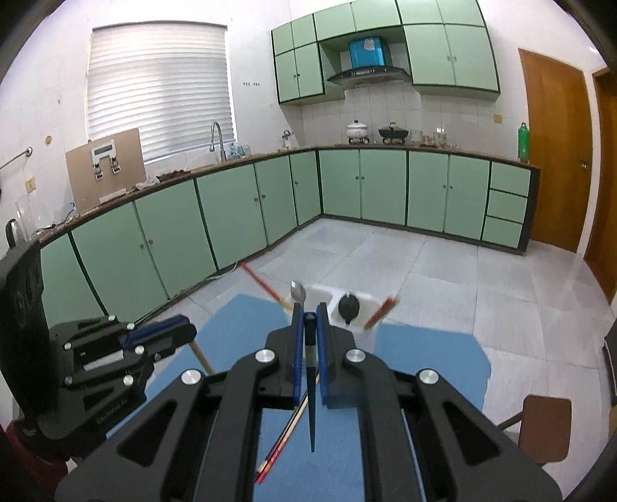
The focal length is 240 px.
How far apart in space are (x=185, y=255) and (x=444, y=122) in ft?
8.472

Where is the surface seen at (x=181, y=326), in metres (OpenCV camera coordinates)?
(-0.092, 0.053, 0.146)

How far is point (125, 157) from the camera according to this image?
1078mm

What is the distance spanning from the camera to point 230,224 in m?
1.650

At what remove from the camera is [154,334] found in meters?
0.131

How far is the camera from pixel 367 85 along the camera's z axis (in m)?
2.087

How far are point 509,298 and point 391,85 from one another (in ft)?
7.483

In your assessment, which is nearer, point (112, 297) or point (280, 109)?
point (112, 297)

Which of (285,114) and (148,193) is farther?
(285,114)

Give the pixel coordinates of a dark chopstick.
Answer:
(311, 402)

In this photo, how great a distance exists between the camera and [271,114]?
7.770 ft

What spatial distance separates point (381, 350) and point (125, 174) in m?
1.641

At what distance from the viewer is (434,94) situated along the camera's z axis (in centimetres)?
170.9

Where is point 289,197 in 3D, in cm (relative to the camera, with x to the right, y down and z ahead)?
(-17.8, -50.1, 210.5)

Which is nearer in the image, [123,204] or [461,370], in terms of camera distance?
[461,370]

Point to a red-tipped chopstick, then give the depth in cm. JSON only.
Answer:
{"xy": [285, 436], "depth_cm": 27.1}

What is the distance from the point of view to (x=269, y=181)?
6.082 feet

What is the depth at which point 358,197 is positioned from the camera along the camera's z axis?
89.14 inches

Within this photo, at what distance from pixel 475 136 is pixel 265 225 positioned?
7.234 ft
